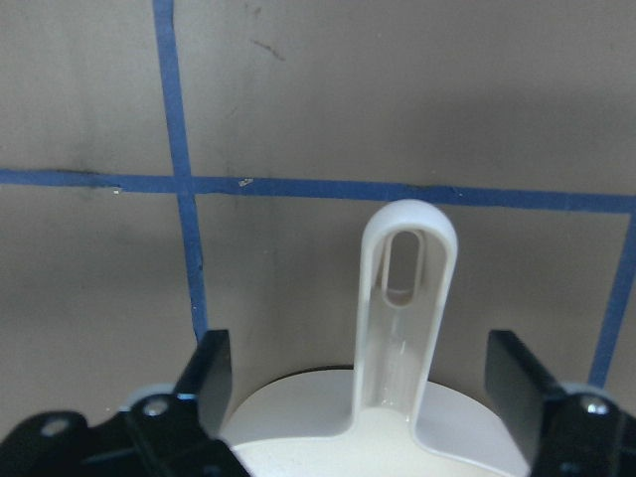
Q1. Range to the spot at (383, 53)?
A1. around 21.8 cm

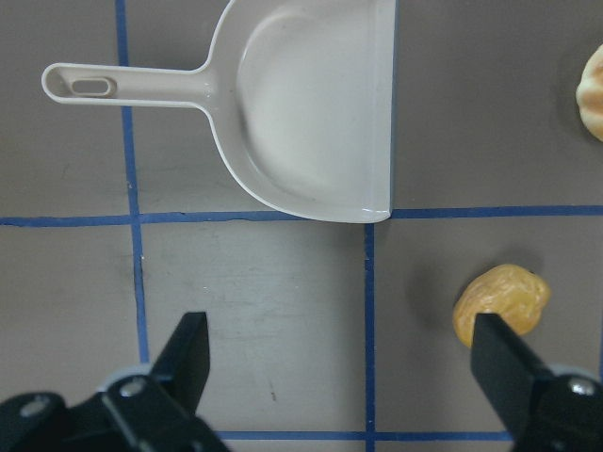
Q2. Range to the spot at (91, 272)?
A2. around 44.8 cm

